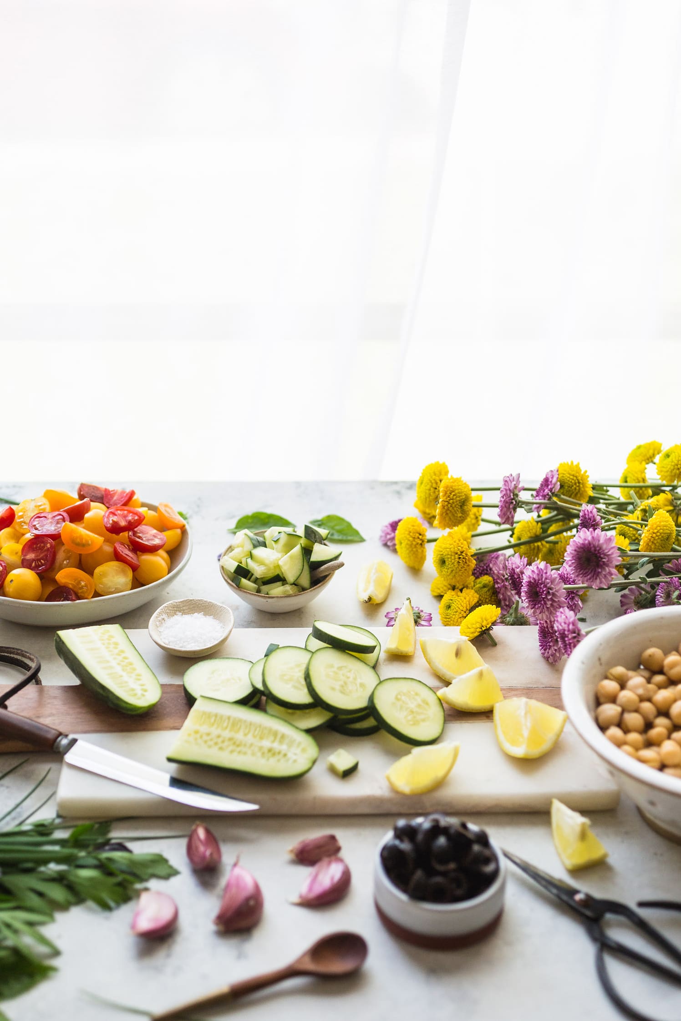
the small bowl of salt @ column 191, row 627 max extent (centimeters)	7
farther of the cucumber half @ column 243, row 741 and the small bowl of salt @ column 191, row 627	small bowl of salt
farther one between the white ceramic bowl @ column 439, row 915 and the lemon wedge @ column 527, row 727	lemon wedge
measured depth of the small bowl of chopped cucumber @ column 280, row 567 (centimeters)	98
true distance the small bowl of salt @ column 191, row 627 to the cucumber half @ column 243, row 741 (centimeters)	17
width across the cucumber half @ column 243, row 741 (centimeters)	4
